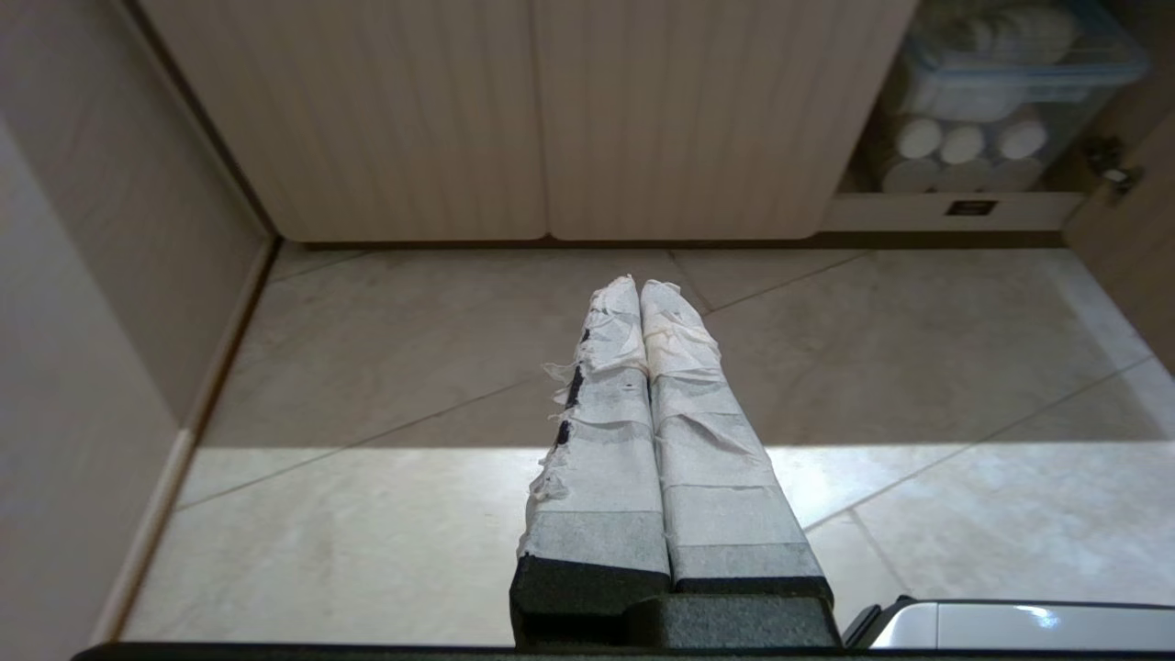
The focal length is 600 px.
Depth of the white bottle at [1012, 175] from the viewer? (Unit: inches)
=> approx. 36.1 in
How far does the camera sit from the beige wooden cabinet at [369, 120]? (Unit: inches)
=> approx. 29.9 in
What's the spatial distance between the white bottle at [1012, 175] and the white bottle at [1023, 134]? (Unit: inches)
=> approx. 3.0 in
